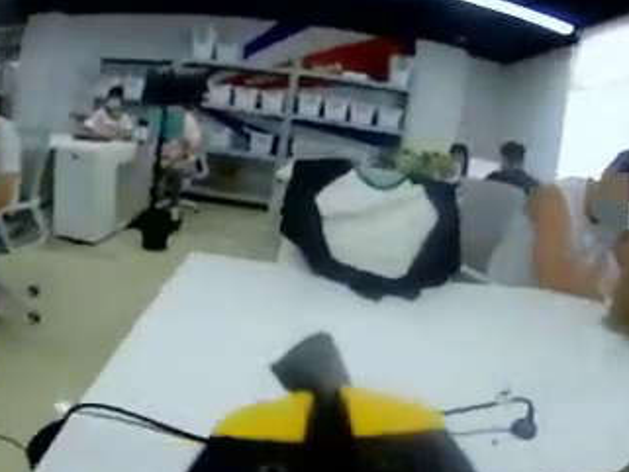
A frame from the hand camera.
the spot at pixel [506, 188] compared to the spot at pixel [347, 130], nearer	spot at pixel [506, 188]
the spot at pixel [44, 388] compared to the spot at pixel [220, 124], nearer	spot at pixel [44, 388]
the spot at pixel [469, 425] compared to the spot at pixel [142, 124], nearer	spot at pixel [469, 425]
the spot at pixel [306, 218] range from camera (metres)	1.00
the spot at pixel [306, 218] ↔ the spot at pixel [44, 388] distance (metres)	1.28
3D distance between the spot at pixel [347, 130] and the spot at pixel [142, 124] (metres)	2.41
